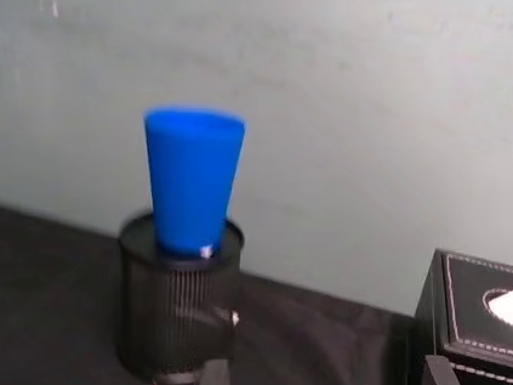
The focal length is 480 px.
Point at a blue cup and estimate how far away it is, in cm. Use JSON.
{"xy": [193, 145], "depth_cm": 27.1}
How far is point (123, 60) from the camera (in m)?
0.717
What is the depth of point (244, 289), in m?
0.445
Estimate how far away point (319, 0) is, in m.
0.607
